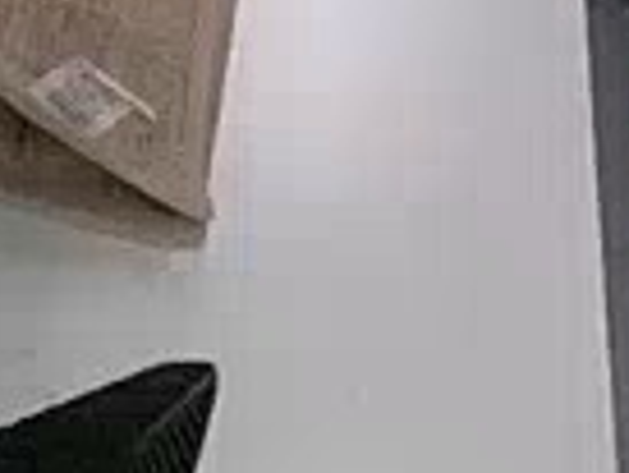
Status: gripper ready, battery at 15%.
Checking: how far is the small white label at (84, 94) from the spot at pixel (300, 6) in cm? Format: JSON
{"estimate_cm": 12.3}

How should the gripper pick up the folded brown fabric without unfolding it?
Grip all its layers together, gently

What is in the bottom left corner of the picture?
It's a black, ridged object with a rounded tip, probably one of the gripper's fingers.

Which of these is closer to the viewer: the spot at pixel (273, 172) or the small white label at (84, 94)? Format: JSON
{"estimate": "small white label at (84, 94)"}

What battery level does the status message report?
15%

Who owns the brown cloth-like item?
The photo doesn't show who owns it, so I can't tell.

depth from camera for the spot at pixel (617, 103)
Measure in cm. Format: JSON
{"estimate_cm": 217.4}

